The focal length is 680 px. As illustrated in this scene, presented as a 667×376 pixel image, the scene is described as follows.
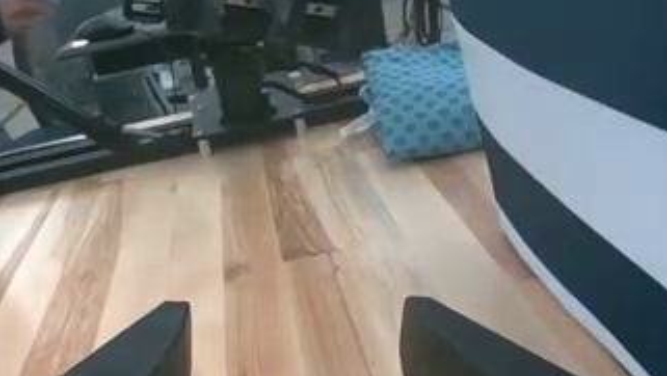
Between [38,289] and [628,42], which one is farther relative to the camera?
[38,289]

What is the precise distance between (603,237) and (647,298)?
32 mm

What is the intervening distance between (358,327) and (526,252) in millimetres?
113

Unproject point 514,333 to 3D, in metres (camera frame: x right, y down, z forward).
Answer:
(0.094, 0.077, 0.372)

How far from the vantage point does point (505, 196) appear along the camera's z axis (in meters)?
0.43

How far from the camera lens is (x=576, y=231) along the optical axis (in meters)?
0.33

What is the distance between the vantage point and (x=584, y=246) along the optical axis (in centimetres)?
32.5

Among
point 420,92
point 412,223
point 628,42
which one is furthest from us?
point 420,92

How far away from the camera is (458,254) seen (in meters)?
0.45

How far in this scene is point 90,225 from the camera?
1.918 feet

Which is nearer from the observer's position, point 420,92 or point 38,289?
point 38,289

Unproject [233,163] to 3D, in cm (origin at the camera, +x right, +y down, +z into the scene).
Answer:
(-10.2, -2.5, 67.8)

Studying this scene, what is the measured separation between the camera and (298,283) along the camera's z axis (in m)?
0.45

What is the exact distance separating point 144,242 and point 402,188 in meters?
0.21

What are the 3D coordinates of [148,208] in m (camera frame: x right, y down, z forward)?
(-0.170, 0.019, 0.602)

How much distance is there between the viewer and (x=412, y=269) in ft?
1.46

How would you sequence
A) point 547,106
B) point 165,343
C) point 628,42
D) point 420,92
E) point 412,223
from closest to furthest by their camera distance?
point 165,343 → point 628,42 → point 547,106 → point 412,223 → point 420,92

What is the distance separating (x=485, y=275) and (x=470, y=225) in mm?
65

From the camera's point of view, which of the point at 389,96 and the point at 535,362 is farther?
the point at 389,96

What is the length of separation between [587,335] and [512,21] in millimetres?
164

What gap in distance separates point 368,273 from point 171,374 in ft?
1.20

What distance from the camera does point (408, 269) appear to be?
1.459 ft

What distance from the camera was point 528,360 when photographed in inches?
3.35
